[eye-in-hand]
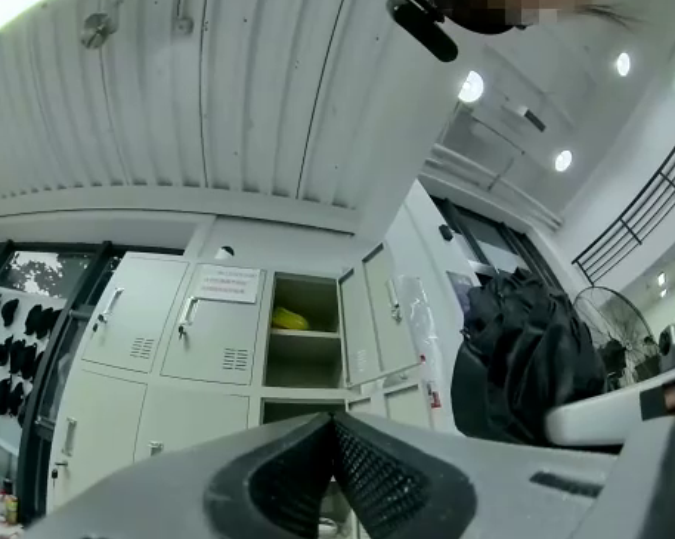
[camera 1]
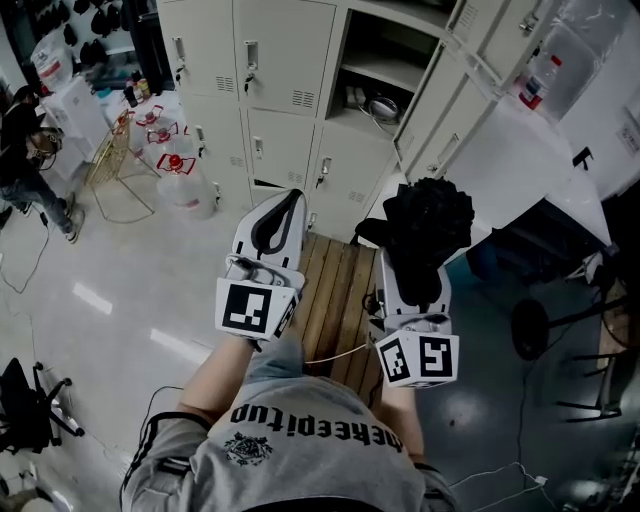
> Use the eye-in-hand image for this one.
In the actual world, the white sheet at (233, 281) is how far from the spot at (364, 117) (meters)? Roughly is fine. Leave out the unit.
1.4
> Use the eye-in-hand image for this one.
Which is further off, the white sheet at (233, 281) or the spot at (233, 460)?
white sheet at (233, 281)
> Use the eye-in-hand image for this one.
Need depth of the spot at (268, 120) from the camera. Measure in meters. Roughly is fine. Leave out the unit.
1.4
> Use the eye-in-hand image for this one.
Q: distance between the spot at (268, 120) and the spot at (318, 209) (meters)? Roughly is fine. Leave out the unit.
0.8
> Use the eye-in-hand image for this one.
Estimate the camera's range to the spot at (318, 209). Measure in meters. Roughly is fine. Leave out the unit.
1.8
